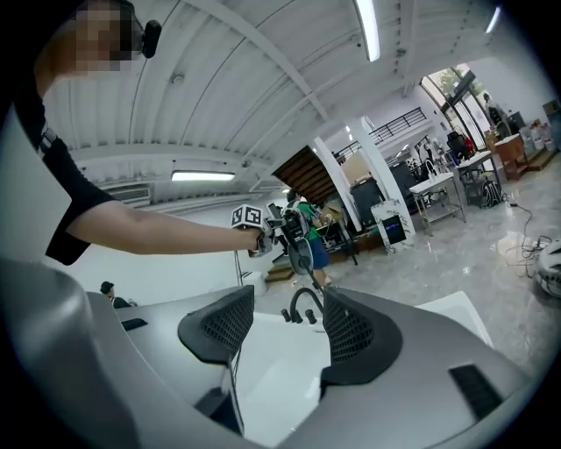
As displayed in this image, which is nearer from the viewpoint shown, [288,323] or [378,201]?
[288,323]

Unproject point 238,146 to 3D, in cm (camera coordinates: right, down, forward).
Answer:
(-90.6, -144.9, 219.3)

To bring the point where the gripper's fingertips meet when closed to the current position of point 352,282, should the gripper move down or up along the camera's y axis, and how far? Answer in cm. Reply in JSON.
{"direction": "down", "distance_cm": 83.0}

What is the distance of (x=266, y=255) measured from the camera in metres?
4.131

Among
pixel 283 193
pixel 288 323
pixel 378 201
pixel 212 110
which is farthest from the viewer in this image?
pixel 283 193

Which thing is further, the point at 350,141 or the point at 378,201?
the point at 350,141

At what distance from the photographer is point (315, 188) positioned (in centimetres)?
427.0

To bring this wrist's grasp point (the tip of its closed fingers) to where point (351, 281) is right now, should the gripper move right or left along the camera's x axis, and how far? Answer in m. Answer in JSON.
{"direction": "right", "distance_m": 0.989}

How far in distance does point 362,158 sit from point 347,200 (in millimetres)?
1558

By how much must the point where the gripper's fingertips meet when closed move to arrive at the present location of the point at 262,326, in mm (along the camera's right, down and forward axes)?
(-183, 736, 747)

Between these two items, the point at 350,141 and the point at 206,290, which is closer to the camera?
the point at 206,290

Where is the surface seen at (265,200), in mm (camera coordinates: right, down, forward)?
(-852, -889, 5014)

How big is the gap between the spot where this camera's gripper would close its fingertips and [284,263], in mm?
3970

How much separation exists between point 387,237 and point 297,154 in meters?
2.831

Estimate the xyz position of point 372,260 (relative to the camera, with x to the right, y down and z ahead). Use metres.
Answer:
(1.471, 0.636, 2.035)

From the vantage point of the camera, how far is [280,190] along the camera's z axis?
5.073 metres

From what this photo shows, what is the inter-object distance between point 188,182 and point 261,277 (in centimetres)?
268.0

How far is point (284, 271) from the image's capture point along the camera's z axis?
3411 mm

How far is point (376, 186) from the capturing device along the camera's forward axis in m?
2.324

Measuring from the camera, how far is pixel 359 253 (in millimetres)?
2514

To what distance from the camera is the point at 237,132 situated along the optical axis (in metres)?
1.868

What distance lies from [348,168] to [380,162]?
1.931 metres

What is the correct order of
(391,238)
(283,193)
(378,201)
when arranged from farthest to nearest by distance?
(283,193) > (378,201) > (391,238)

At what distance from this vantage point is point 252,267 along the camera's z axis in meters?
3.593

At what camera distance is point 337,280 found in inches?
80.01

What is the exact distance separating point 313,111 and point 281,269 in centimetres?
381.8

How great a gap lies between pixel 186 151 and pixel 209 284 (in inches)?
104.39
